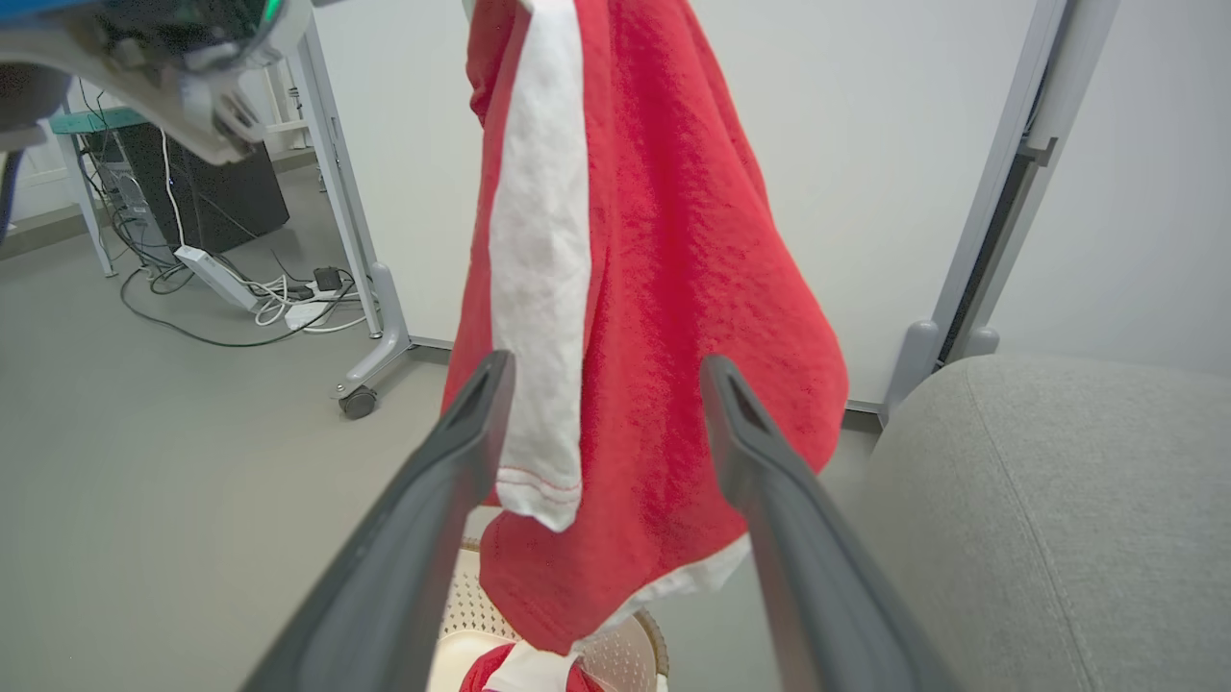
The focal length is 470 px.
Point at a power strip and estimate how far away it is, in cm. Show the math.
Position in the image: (194, 258)
Edge pixels: (181, 246), (256, 311)
Size in pixels = √((256 - 181)² + (311 - 246)²) = 99 px
Real size ≈ 23.7 cm
Distance from the camera = focal length × real size / size in pixels = 470 × 23.7 / 99 = 112.5 cm
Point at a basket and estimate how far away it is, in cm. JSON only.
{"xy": [621, 659], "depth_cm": 43.6}
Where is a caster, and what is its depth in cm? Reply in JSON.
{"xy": [357, 405], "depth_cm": 87.6}
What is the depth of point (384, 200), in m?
0.834
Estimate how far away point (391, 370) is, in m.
1.022
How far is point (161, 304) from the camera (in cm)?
132.8
